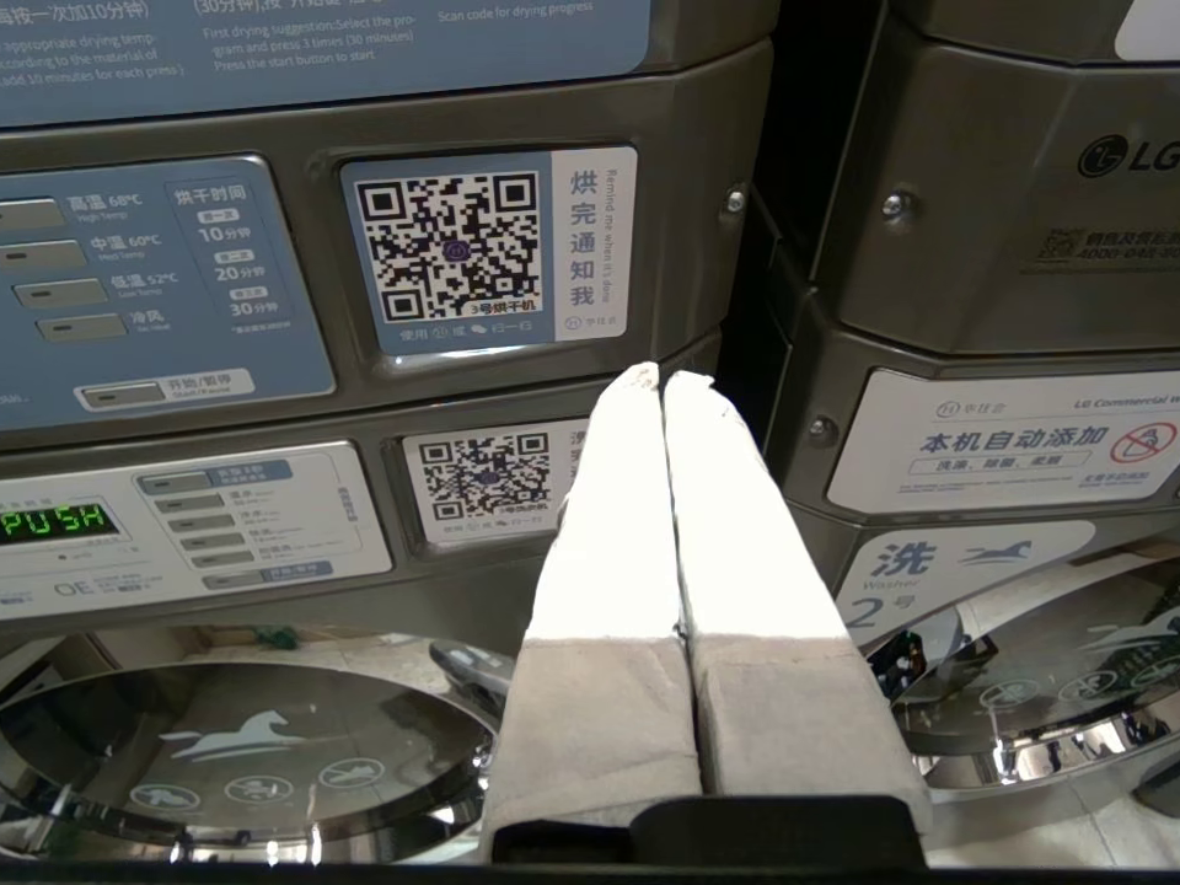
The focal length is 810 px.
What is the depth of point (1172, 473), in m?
0.454
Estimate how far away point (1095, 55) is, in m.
0.262
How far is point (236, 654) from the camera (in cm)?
49.8
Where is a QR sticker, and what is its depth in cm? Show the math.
Pixel: (452, 225)
Endpoints: (369, 252), (539, 241)
Size in pixels = sqrt((539 - 369)^2 + (252 - 241)^2) = 170 px
Physical size ≈ 6.1 cm
Depth = focal length * physical size / size in pixels = 810 * 6.1 / 170 = 29.1 cm
